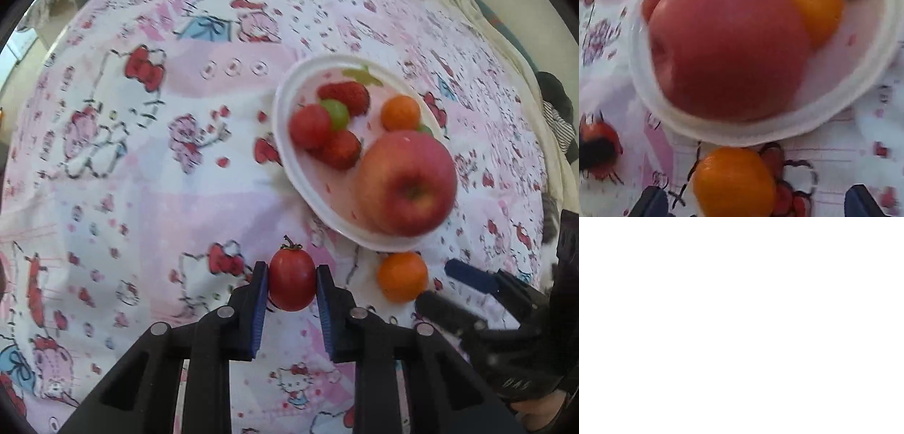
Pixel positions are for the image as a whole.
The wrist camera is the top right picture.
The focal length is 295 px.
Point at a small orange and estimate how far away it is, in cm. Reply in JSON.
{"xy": [733, 188], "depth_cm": 13.6}
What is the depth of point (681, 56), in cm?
12.0
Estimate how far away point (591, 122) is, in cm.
20.9
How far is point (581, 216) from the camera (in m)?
0.201
